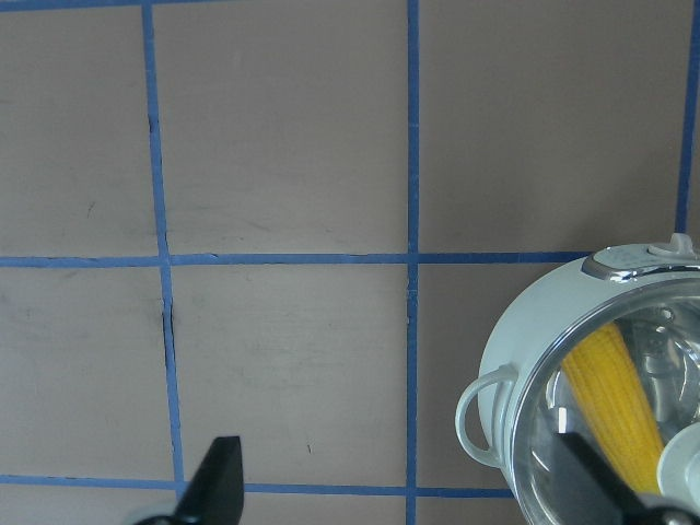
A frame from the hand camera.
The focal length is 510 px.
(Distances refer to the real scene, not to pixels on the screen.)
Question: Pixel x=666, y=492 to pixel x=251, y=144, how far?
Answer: I get 41.4 cm.

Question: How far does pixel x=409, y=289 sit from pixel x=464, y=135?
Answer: Looks like 14.9 cm.

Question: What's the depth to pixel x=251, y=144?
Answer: 46.6 cm from the camera.

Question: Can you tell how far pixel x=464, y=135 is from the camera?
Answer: It's about 45.2 cm away.

